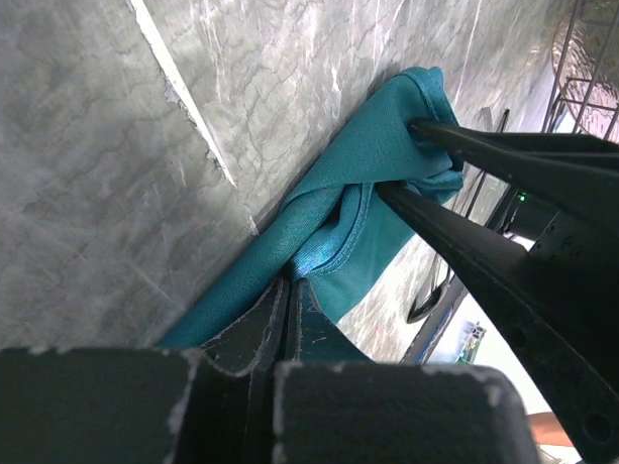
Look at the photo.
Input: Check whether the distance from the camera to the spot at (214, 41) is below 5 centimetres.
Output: no
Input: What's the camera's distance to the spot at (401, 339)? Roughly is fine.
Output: 37 centimetres
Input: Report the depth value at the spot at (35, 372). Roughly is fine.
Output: 3 centimetres
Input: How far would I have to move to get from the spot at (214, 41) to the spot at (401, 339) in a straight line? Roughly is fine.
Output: 33 centimetres
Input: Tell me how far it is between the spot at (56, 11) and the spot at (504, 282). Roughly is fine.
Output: 14 centimetres
